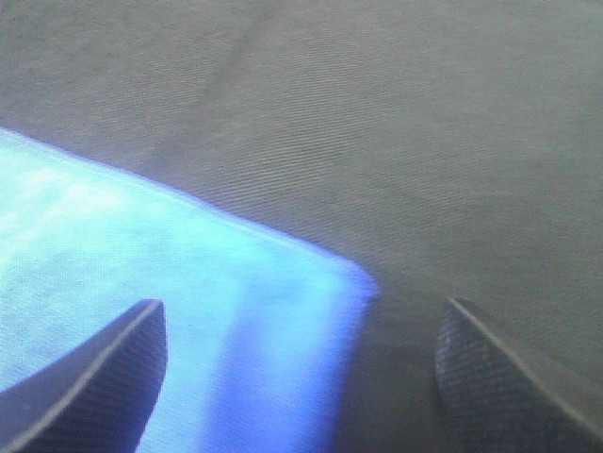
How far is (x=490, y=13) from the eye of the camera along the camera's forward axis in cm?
22.2

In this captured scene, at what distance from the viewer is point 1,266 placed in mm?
170
